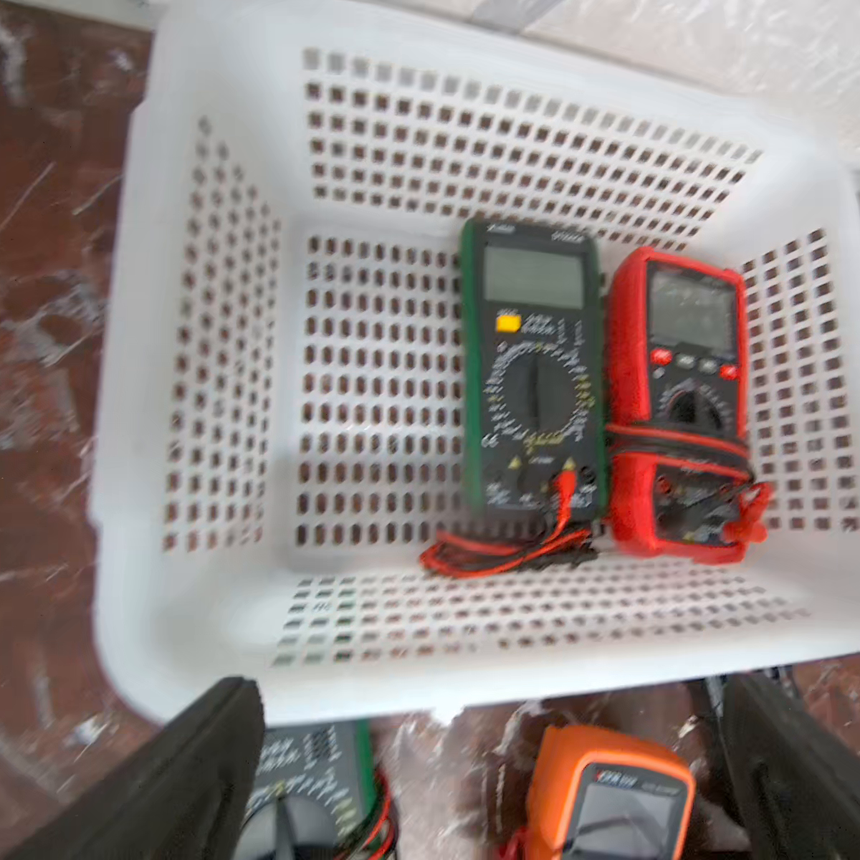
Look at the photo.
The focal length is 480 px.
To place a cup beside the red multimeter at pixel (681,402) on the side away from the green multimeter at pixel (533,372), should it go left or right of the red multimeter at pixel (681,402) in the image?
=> right
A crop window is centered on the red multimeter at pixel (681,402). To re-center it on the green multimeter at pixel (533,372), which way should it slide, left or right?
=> left
